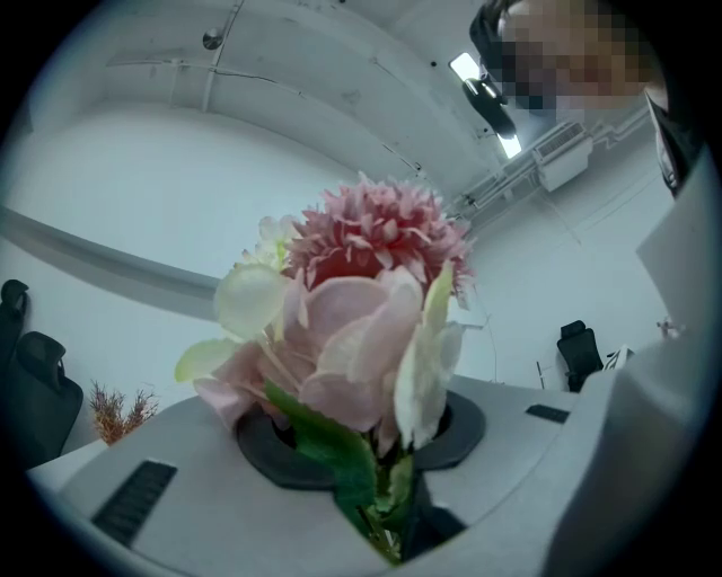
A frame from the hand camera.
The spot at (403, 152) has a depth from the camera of 156.0 centimeters.
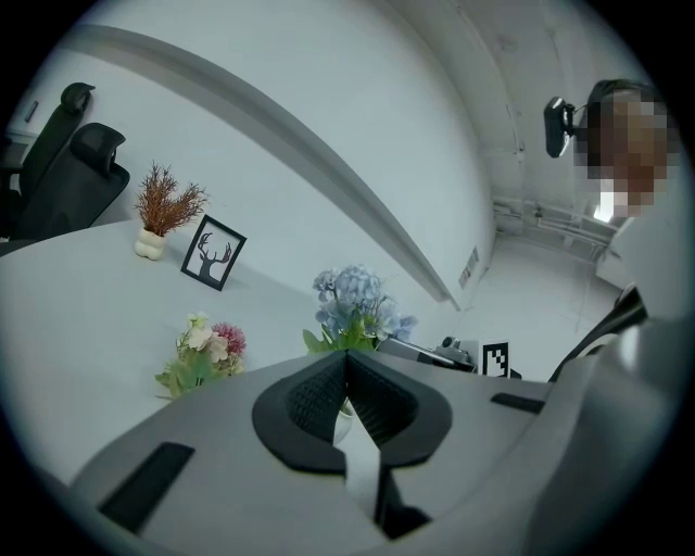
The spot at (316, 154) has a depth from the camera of 74.0 centimeters.
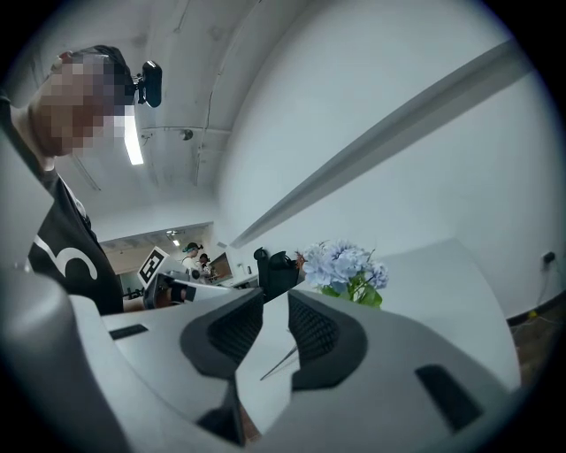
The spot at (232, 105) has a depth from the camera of 145.3 centimeters.
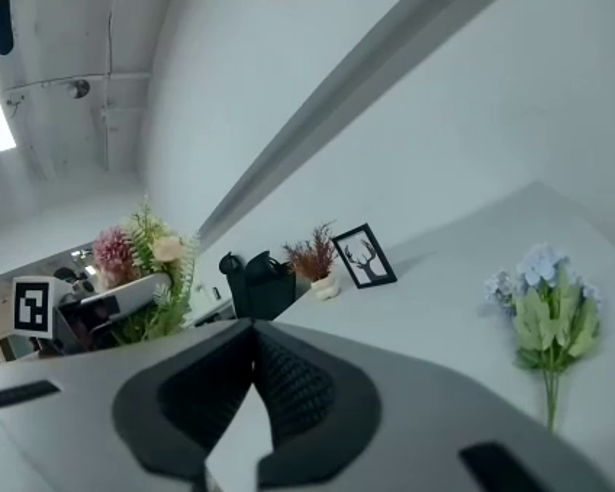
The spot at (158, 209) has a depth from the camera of 236.1 centimeters.
